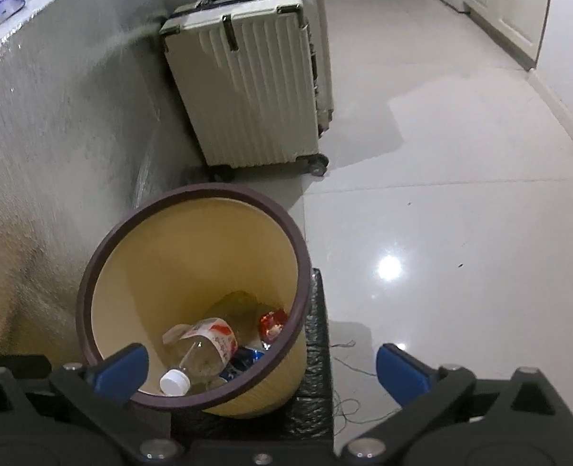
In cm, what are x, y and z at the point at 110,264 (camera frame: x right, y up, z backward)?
(-20.3, -3.4, -37.2)

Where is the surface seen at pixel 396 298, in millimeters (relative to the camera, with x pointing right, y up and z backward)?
(268, -154, -819)

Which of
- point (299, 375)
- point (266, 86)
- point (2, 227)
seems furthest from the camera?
point (266, 86)

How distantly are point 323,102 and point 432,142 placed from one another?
0.393 m

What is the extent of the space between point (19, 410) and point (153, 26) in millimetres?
871

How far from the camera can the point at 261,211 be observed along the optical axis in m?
0.374

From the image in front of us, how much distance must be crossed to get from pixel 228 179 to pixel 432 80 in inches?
38.53

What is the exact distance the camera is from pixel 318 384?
0.505m

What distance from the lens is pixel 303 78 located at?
81.5cm

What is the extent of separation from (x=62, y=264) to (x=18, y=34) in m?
0.304

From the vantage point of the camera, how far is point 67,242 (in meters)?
0.393

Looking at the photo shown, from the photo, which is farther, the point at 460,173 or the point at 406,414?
the point at 460,173

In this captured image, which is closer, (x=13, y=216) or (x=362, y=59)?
(x=13, y=216)

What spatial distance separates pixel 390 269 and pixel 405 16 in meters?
1.769

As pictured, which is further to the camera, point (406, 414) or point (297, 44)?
point (297, 44)

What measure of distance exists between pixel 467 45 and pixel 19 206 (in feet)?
6.611

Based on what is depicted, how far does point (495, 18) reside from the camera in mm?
1458

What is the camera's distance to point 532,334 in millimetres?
700

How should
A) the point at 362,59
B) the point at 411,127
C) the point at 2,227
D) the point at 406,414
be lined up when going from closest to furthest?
the point at 406,414, the point at 2,227, the point at 411,127, the point at 362,59

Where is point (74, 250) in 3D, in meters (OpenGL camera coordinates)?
(-0.278, -0.018, -0.408)

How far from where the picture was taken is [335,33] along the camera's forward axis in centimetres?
168.7

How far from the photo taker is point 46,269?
1.141 ft

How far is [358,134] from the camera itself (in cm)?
116.7
